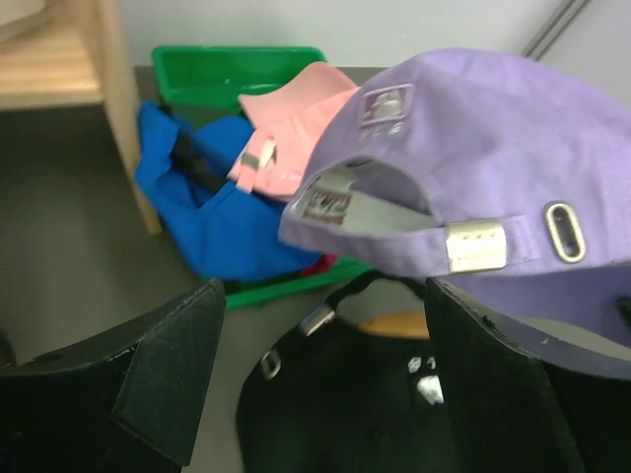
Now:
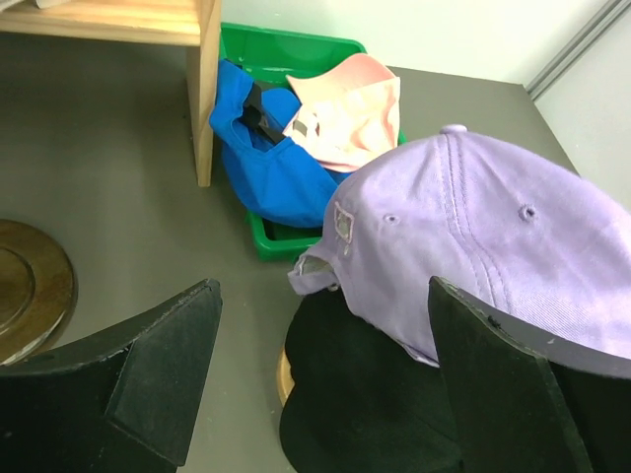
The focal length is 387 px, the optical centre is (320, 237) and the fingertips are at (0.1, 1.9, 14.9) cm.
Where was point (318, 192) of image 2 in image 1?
[270, 240]
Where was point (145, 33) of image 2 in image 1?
[36, 97]
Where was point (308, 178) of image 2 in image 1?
[255, 228]
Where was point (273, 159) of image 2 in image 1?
[212, 212]
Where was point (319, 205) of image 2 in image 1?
[270, 254]
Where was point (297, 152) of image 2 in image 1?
[239, 199]
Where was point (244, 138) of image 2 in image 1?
[176, 193]
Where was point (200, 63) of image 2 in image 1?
[111, 117]
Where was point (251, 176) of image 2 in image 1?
[186, 240]
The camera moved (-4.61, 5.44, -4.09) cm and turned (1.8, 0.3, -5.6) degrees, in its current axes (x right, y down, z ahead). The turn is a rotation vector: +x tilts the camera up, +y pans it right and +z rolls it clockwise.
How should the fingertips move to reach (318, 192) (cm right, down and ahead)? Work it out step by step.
Same point in image 1: (270, 240)
Lens distortion: small
Corrected for the turn = (270, 240) rotated by (-1.8, -0.3, 5.6) degrees = (267, 247)
Shift in y = 247 − 192 = 55 px
Pixels from centre = 247 − 237 = 10 px
Depth = (focal length × move down − pixels from centre × move ahead) / shift = (387 × 5.44 − 10 × (-4.09)) / 55 = (2105.28 − (-40.9)) / 55 = 2146.18 / 55 = 39.0 cm
Right of the camera = (x − centre x) × depth / focal length = (318 − 320) × 39.0 / 387 = -0.2 cm
Down from the camera = (y − centre y) × depth / focal length = (192 − 237) × 39.0 / 387 = -4.5 cm
Offset = (right, down, depth) − fingertips = (-0.2, -4.5, 39.0) − (0.1, 1.9, 14.9) = (-0.3, -6.4, 24.1) cm
Between the fingers? no
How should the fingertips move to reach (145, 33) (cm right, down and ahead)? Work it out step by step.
Same point in image 1: (36, 97)
Lens distortion: small
Corrected for the turn = (36, 97) rotated by (-1.8, -0.3, 5.6) degrees = (51, 83)
Shift in x = 51 − 145 = -94 px
Pixels from centre = 51 − 320 = -269 px
Depth = (focal length × move right − pixels from centre × move ahead) / shift = (387 × (-4.61) − (-269) × (-4.09)) / (-94) = (-1784.07 − 1100.21) / (-94) = -2884.28 / (-94) = 30.7 cm
Right of the camera ≈ -14.1 cm
Down from the camera ≈ -16.4 cm
Offset = (right, down, depth) − fingertips = (-14.1, -16.4, 30.7) − (0.1, 1.9, 14.9) = (-14.2, -18.3, 15.8) cm
Between the fingers? no
